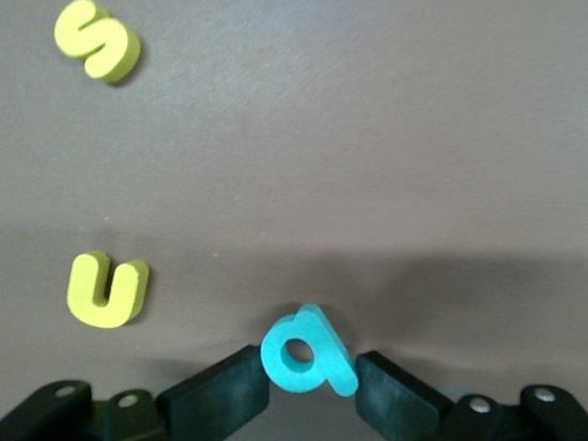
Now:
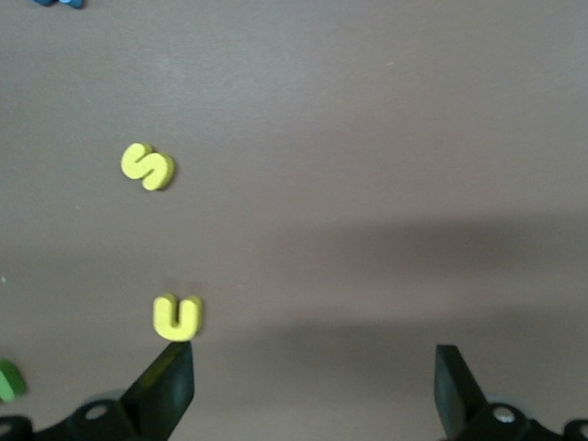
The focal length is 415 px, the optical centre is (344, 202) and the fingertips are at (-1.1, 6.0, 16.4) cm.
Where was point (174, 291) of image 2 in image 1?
[110, 248]
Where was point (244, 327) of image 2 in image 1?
[209, 319]
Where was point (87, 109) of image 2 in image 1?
out of view
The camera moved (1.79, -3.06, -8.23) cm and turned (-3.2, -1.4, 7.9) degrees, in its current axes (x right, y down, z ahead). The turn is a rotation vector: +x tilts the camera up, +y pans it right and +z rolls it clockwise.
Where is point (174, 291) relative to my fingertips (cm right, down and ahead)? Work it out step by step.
Same point in image 1: (110, 248)
Lens distortion: small
Without the rotation = (110, 248) rotated by (3.2, 1.4, -7.9) degrees = (131, 255)
Disparity in x = 131 − 174 = -43 px
Pixels from centre = 131 − 344 = -213 px
Depth = (focal length × move right − pixels from centre × move ahead) ÷ disparity = (415 × 1.79 − (-213) × (-8.23)) ÷ (-43) = (742.85 − 1752.99) ÷ (-43) = -1010.14 ÷ (-43) = 23.5 cm
Right of the camera = (x − centre x) × depth ÷ focal length = (174 − 344) × 23.5 ÷ 415 = -9.6 cm
Down from the camera = (y − centre y) × depth ÷ focal length = (291 − 202) × 23.5 ÷ 415 = 5.0 cm
From the fingertips = (right, down, depth) − fingertips = (-9.6, 5.0, 23.5) − (-1.1, 6.0, 16.4) = (-8.5, -1.0, 7.1) cm
Between the fingers? no
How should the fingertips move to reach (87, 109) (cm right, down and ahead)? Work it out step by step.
Same point in image 1: out of view, so can't triangulate
Estimated depth ≈ 22.1 cm
Right of the camera ≈ -13.9 cm
Down from the camera ≈ -5.0 cm
From the fingertips = (right, down, depth) − fingertips = (-13.9, -5.0, 22.1) − (-1.1, 6.0, 16.4) = (-12.8, -11.0, 5.7) cm
Between the fingers? no
